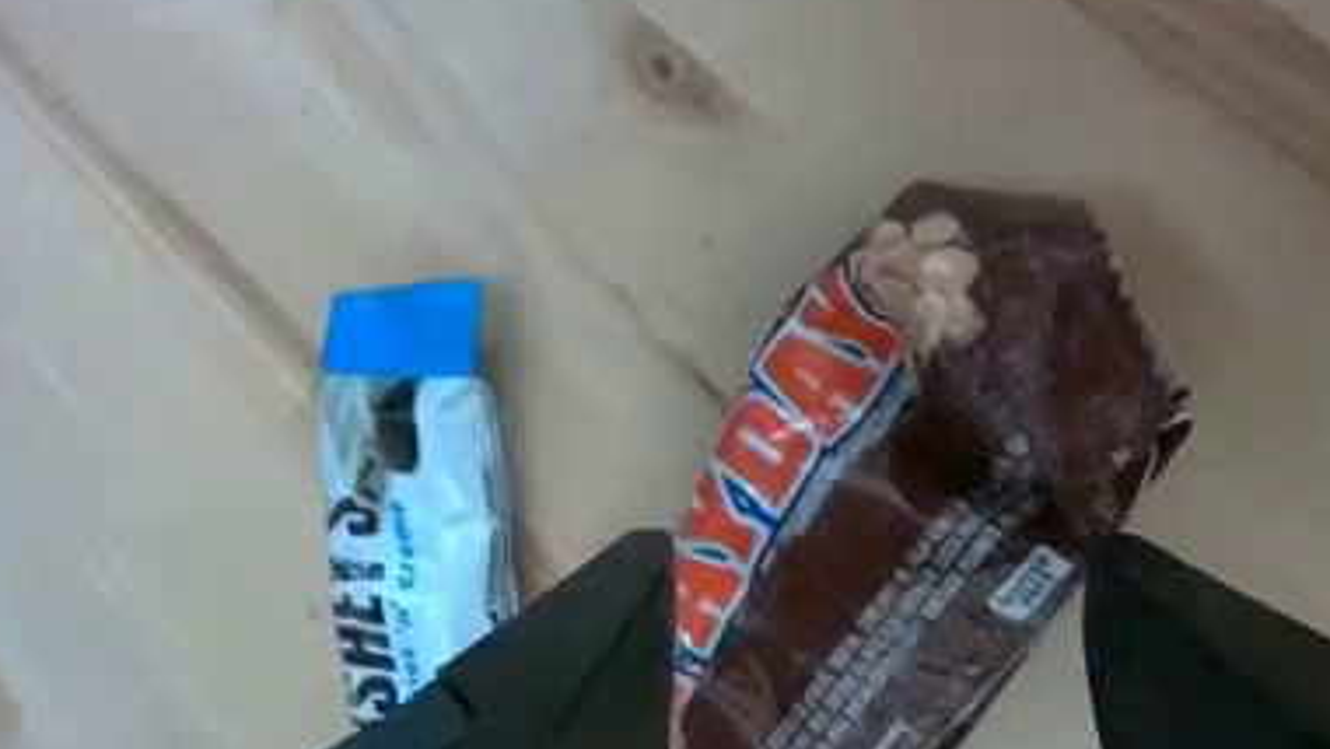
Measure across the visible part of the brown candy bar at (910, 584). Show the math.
True size ≈ 4.1 cm
Endpoints: (719, 437), (1016, 666)
Size in the image = √((1016 − 719)² + (666 − 437)²) = 375 px
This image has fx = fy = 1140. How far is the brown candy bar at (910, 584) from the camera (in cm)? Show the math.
Distance = focal length × true size / size in the image = 1140 × 4.1 / 375 = 12.5 cm
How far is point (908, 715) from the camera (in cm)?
12.5
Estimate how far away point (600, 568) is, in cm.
9.5
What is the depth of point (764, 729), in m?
0.128
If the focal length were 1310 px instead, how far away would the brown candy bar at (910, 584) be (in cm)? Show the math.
Distance = focal length × true size / size in the image = 1310 × 4.1 / 375 = 14.3 cm
